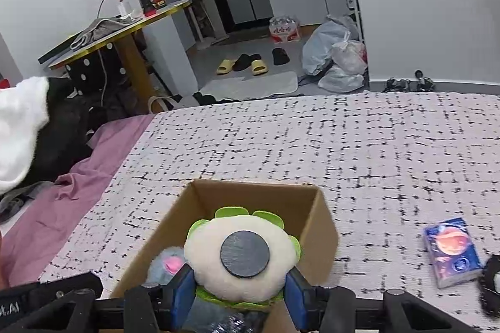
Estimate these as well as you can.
### Please report the distance between the lens and the flower plush. Use centimetres. Answer in a sentence.
It's roughly 13.7 cm from the lens.

### Is the flower plush small enough across to fit a 2 cm opening?
No

### So how far away from us is the cardboard box in this picture, in centimetres? Answer in a sentence.
I'd say 26.1 cm.

